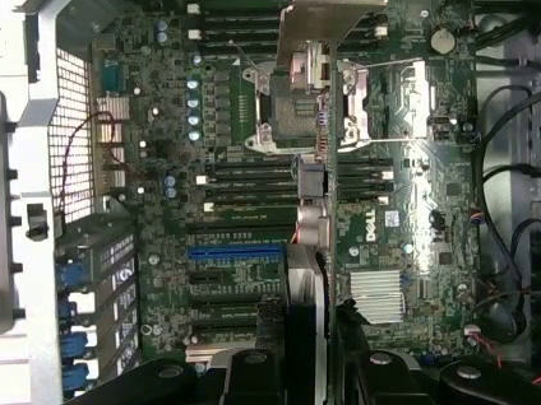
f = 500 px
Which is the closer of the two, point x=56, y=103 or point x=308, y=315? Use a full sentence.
Weighing point x=56, y=103 against point x=308, y=315 for camera distance, the nearer is point x=308, y=315.
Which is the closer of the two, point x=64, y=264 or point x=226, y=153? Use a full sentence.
Weighing point x=64, y=264 against point x=226, y=153 for camera distance, the nearer is point x=64, y=264.
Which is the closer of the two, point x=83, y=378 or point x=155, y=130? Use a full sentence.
Weighing point x=83, y=378 against point x=155, y=130 for camera distance, the nearer is point x=83, y=378.
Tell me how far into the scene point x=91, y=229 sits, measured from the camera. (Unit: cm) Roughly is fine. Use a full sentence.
In this image, the depth of point x=91, y=229 is roughly 33 cm.
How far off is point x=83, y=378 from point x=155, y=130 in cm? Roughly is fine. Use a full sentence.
Point x=83, y=378 lies at a distance from point x=155, y=130 of about 19 cm.
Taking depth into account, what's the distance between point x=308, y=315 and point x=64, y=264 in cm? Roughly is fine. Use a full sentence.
Going straight from point x=308, y=315 to point x=64, y=264 covers 20 cm.
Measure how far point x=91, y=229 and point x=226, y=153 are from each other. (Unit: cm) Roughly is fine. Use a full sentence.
Going straight from point x=91, y=229 to point x=226, y=153 covers 13 cm.
